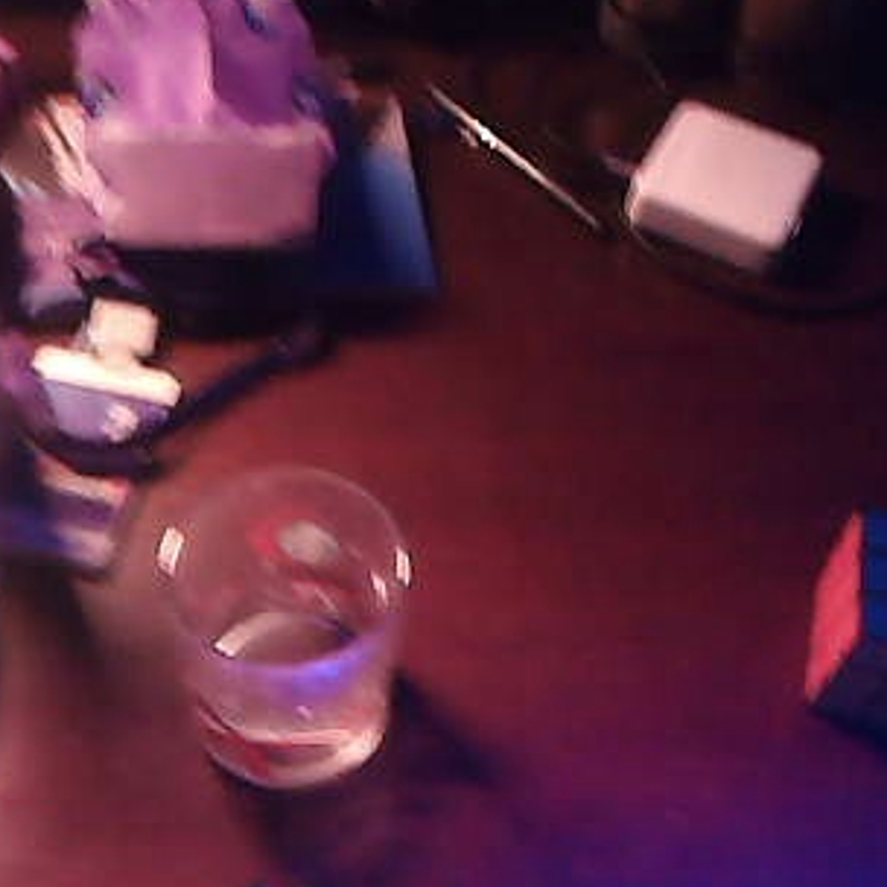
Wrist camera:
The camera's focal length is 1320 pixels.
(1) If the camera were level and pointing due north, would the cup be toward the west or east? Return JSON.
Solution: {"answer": "west"}
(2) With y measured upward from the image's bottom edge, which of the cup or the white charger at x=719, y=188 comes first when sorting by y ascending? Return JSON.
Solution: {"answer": "the cup"}
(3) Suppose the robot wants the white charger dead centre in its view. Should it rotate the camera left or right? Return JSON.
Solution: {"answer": "right"}
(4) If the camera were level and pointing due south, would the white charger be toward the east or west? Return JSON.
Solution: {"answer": "west"}
